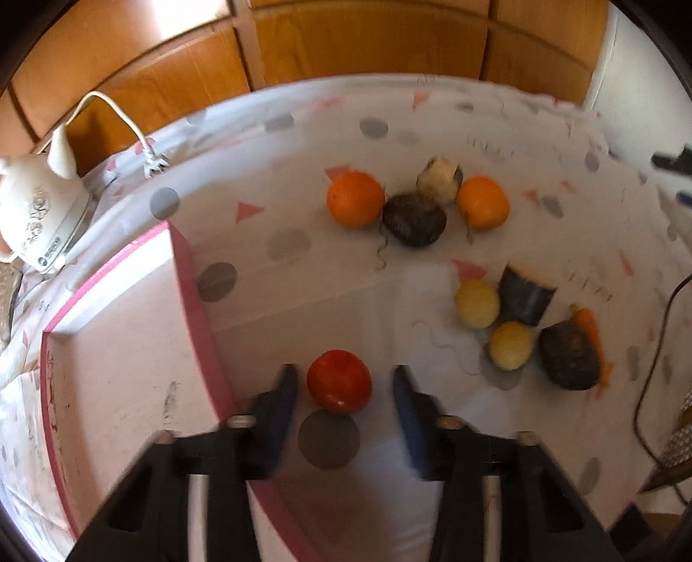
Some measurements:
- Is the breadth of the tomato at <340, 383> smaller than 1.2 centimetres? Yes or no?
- No
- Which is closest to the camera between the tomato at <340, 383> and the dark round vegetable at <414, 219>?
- The tomato
